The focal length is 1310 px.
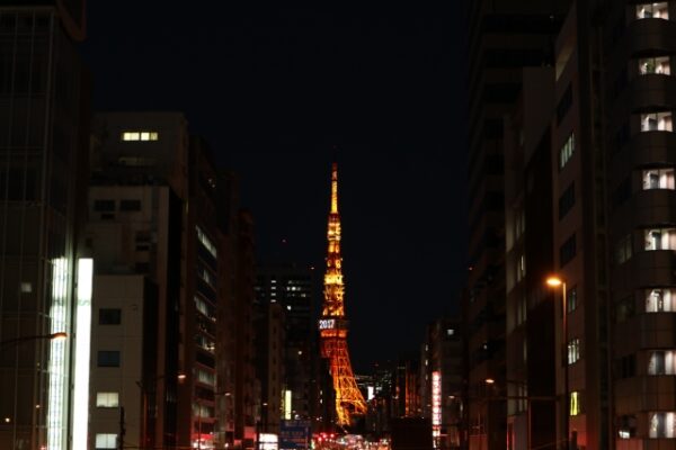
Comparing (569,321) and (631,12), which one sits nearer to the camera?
(631,12)

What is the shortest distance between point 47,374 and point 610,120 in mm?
35927

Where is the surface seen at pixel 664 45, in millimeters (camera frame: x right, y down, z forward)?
(16387, -9028, 66000)

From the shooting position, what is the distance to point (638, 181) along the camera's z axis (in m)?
66.5

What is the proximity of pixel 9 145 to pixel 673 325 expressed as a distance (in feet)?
134

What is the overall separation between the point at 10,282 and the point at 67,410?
8589 millimetres

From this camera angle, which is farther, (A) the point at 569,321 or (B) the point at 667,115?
(A) the point at 569,321

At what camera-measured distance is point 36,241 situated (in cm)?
7856

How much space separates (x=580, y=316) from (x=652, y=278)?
1094cm

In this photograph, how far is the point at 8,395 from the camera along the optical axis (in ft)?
251

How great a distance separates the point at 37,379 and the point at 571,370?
31.7 m

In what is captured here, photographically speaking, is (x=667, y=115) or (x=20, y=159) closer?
(x=667, y=115)

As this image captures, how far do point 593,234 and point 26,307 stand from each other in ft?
109

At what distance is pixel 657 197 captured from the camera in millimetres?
65562

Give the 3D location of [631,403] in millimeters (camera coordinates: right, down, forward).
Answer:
(14787, 8997, 66188)

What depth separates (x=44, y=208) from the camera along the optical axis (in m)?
79.1

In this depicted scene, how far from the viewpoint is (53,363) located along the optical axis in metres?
79.4

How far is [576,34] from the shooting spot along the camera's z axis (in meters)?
77.6

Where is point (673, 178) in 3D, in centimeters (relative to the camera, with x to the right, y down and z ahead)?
(1687, -235, 6612)

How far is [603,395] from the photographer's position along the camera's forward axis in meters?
70.8

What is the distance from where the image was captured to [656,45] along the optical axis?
217ft
